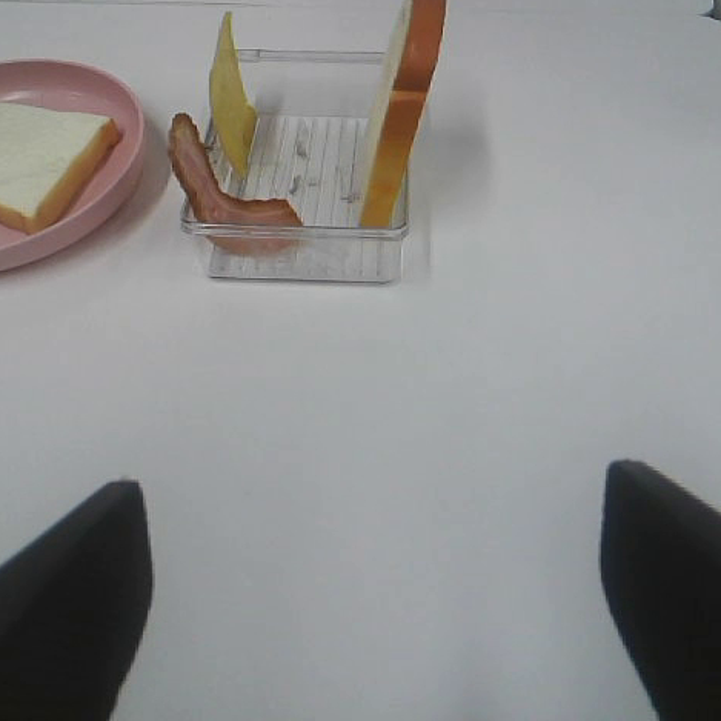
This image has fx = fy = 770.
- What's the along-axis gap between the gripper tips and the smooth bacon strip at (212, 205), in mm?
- 345 mm.
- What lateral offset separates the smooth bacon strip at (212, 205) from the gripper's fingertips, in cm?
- 8 cm left.
